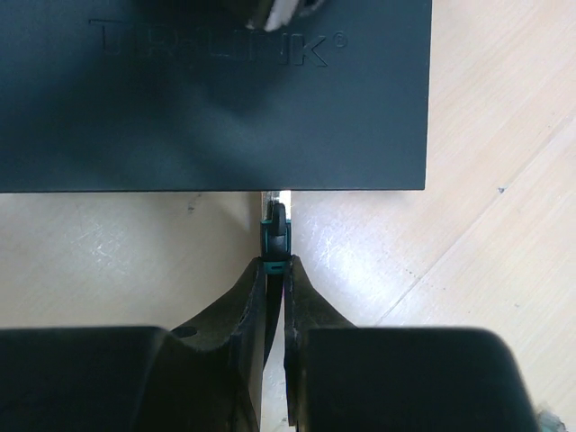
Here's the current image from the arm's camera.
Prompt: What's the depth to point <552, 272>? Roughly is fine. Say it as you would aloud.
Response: Seven inches

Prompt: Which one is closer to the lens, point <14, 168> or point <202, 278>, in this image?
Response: Point <14, 168>

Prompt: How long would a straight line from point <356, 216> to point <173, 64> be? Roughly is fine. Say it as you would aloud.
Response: Four inches

